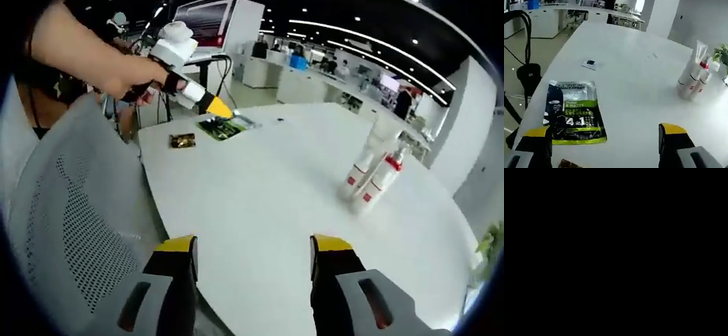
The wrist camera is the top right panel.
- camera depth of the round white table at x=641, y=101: 10.8 inches
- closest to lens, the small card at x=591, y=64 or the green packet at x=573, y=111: The green packet
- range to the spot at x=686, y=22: 94.9 inches
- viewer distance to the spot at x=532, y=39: 76.0 inches
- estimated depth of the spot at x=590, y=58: 14.8 inches
